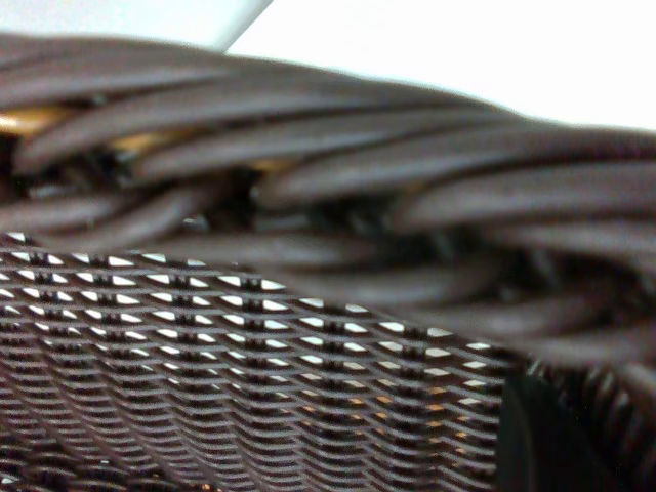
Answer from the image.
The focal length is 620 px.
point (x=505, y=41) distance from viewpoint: 380mm
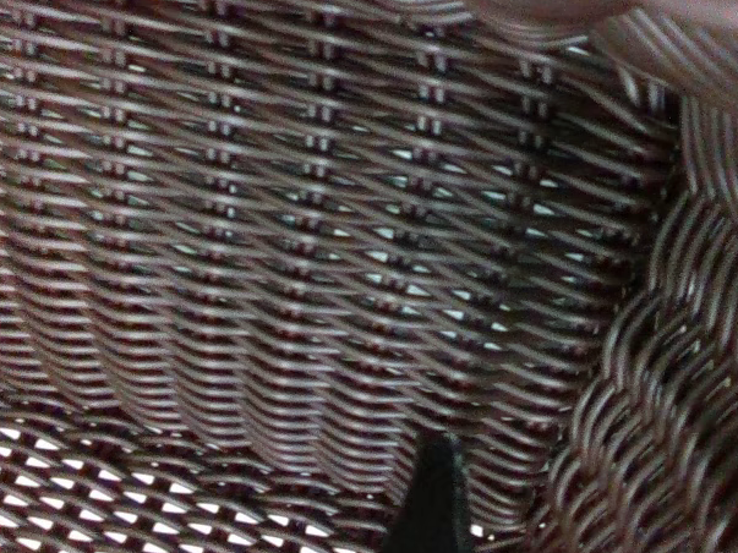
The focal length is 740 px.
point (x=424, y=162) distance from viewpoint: 171mm
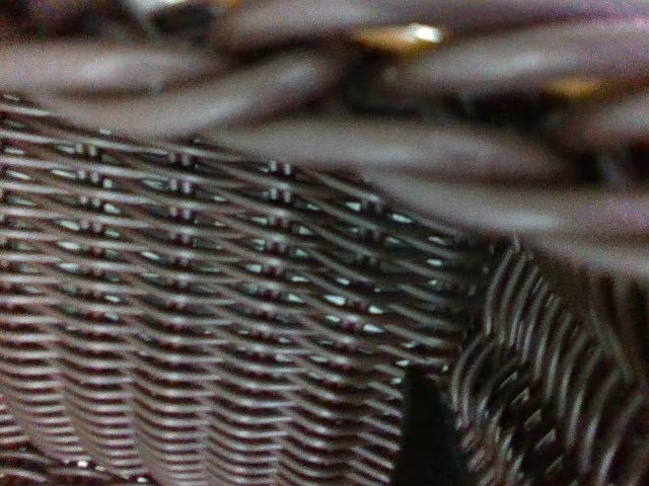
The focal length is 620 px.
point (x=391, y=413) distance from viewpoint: 183mm
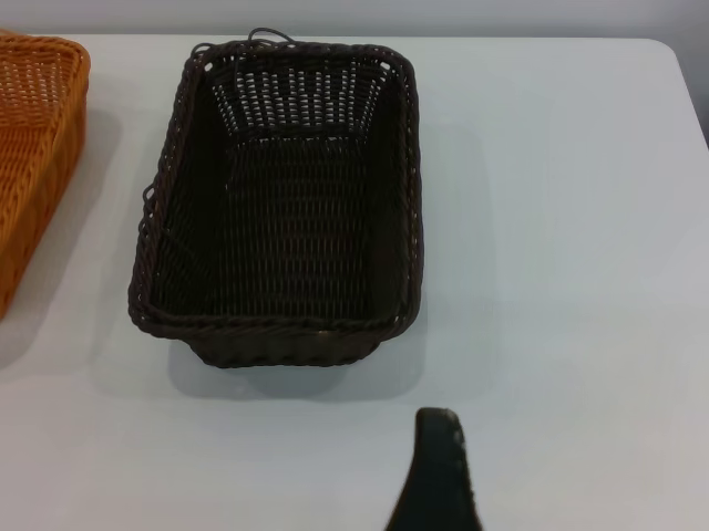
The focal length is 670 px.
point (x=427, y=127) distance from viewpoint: 649mm
